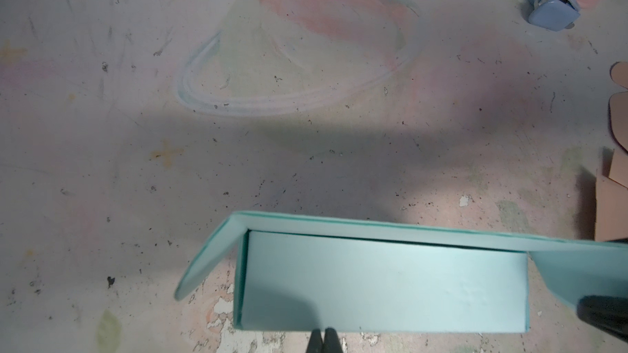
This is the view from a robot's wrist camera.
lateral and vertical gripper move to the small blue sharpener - right: 29.4 cm / up: 15.8 cm
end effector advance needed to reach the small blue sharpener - 29.5 cm
